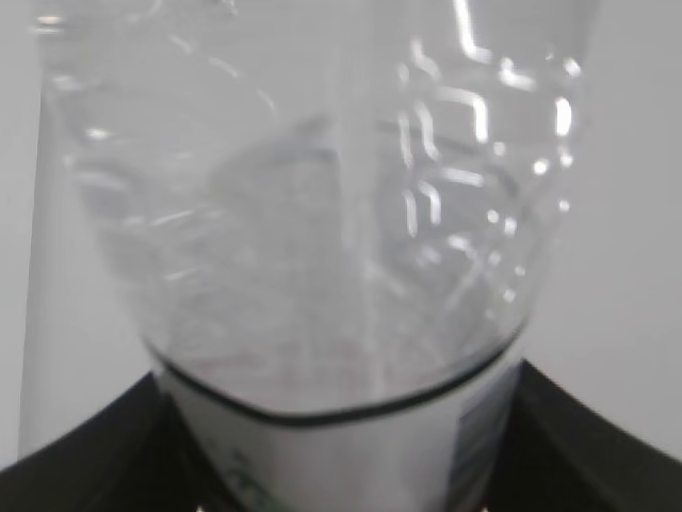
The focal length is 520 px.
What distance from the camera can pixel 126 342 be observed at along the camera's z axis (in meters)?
0.51

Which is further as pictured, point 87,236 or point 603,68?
point 87,236

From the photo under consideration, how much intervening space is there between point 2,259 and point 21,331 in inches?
2.80

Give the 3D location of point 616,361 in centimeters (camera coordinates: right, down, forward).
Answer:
(17.5, 7.9, 33.8)

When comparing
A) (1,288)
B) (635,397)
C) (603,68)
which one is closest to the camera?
(635,397)

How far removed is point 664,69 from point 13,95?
590mm

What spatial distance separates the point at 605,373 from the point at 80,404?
0.44 meters

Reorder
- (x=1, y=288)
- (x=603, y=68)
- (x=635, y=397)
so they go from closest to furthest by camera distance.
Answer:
(x=635, y=397), (x=603, y=68), (x=1, y=288)

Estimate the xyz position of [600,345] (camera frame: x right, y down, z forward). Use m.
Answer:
(0.167, 0.070, 0.343)

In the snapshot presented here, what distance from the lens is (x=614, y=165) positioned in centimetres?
36.6

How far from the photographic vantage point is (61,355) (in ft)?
1.64

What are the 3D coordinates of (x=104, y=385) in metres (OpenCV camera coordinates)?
(-0.223, 0.139, 0.492)

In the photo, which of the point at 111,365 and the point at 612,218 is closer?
the point at 612,218

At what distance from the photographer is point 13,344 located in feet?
1.56

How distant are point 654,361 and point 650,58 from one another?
0.698 ft

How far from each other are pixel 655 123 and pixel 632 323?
141 mm

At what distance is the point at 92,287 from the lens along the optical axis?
1.718ft

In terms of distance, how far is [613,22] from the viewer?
39.1 centimetres

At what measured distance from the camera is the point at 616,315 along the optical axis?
1.129 feet

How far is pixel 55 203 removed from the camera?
1.814ft

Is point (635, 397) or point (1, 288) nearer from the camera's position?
point (635, 397)

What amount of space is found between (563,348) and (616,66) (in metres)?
0.21

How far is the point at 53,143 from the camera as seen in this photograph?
560 mm
